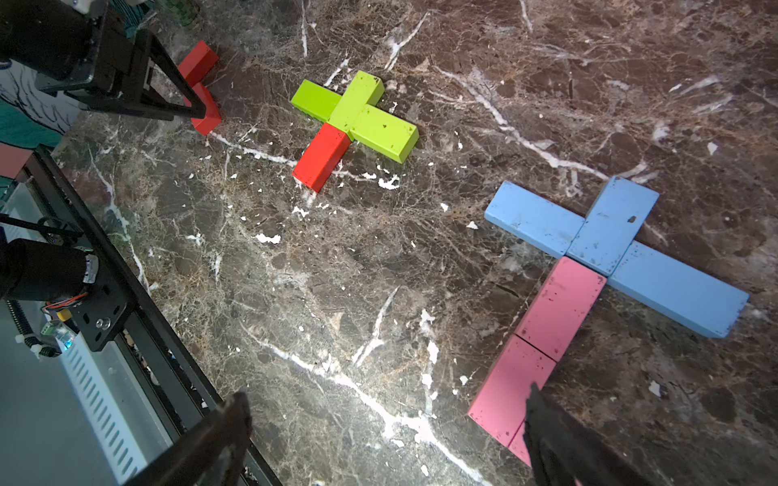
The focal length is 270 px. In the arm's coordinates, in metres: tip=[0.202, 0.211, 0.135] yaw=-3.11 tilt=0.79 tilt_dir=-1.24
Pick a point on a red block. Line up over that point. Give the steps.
Red block: at (328, 147)
Spot straight below the gripper: (433, 367)
Gap right in the image ~ -0.092 m
Gap up in the image ~ 0.186 m
Image right, in the arm's axes = (cos(yaw), sin(yaw)) = (cos(-3.11), sin(-3.11)) = (-1.000, -0.032)
Image up, in the arm's axes = (-sin(yaw), cos(yaw)) = (0.032, -1.000)
Move = gap right * image right + gap up * image up = -0.092 * (-1.000, -0.032) + 0.186 * (0.032, -1.000) = (0.098, -0.183) m
Goal = tip + move = (0.202, 0.211) + (0.098, -0.183) = (0.300, 0.028) m
Distance to move = sqrt(0.098**2 + (-0.183)**2) = 0.208 m
Lined up already (within 0.02 m)? 0.208 >= 0.02, so no
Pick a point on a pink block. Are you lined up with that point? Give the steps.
Pink block: at (549, 325)
Spot straight below the gripper: (433, 367)
Gap right in the image ~ 0.080 m
Gap up in the image ~ 0.028 m
Image right, in the arm's axes = (cos(yaw), sin(yaw)) = (cos(-3.11), sin(-3.11)) = (-1.000, -0.032)
Image up, in the arm's axes = (-sin(yaw), cos(yaw)) = (0.032, -1.000)
Move = gap right * image right + gap up * image up = 0.080 * (-1.000, -0.032) + 0.028 * (0.032, -1.000) = (-0.079, -0.031) m
Goal = tip + move = (0.202, 0.211) + (-0.079, -0.031) = (0.123, 0.180) m
Distance to move = sqrt((-0.079)**2 + (-0.031)**2) = 0.085 m
Lined up (within 0.02 m)? 0.085 >= 0.02, so no
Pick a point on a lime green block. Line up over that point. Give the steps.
Lime green block: at (314, 100)
Spot straight below the gripper: (433, 367)
Gap right in the image ~ -0.111 m
Gap up in the image ~ 0.243 m
Image right, in the arm's axes = (cos(yaw), sin(yaw)) = (cos(-3.11), sin(-3.11)) = (-1.000, -0.032)
Image up, in the arm's axes = (-sin(yaw), cos(yaw)) = (0.032, -1.000)
Move = gap right * image right + gap up * image up = -0.111 * (-1.000, -0.032) + 0.243 * (0.032, -1.000) = (0.119, -0.239) m
Goal = tip + move = (0.202, 0.211) + (0.119, -0.239) = (0.321, -0.028) m
Distance to move = sqrt(0.119**2 + (-0.239)**2) = 0.267 m
Lined up already (within 0.02 m)? 0.267 >= 0.02, so no
